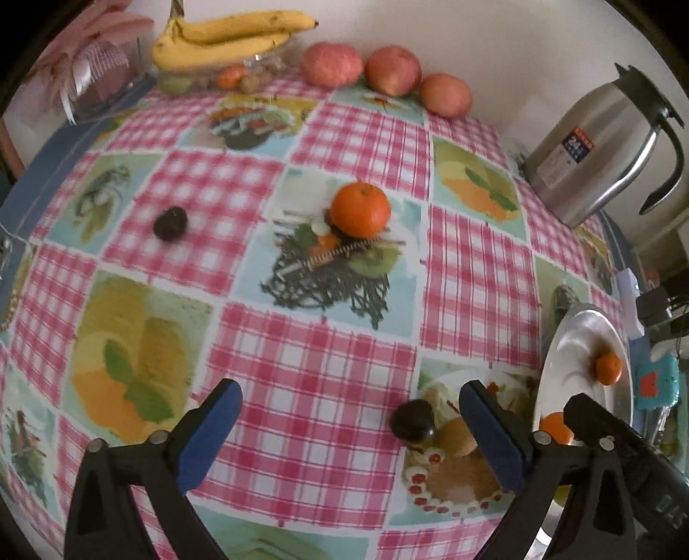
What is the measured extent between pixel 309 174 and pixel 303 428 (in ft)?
0.604

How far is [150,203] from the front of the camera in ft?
0.526

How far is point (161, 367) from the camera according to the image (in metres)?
0.128

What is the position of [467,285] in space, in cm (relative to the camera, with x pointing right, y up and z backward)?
(9.0, 1.4, -18.8)

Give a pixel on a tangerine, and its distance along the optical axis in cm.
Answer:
(360, 209), 15.7 cm

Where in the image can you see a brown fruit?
(456, 437)

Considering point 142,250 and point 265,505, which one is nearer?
point 265,505

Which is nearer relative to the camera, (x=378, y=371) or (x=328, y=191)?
(x=378, y=371)

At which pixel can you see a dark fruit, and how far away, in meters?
(413,420), 0.130 meters

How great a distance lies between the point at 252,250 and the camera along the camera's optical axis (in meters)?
0.165

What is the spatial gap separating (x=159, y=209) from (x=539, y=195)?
426mm

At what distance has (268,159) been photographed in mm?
193

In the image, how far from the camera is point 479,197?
22.6 centimetres

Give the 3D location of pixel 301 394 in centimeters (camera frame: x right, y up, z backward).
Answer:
(-2.7, -5.2, -14.2)

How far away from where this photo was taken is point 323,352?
0.501ft

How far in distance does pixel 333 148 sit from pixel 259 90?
158 millimetres

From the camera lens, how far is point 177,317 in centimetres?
14.0

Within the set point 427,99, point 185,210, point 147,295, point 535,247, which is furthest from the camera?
point 427,99

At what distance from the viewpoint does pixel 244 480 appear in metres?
0.117

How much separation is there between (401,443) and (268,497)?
0.284ft
